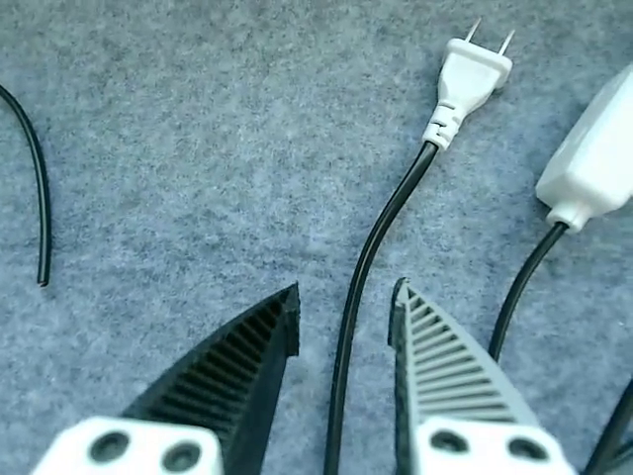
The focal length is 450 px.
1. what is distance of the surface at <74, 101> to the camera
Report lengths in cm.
17.0 cm.
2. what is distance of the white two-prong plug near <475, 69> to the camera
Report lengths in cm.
15.4 cm.
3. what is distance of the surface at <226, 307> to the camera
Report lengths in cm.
15.1 cm.
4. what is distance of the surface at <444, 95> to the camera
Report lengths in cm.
15.3 cm.
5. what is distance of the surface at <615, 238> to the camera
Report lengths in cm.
14.9 cm.
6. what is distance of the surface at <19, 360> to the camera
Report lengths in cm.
15.1 cm.
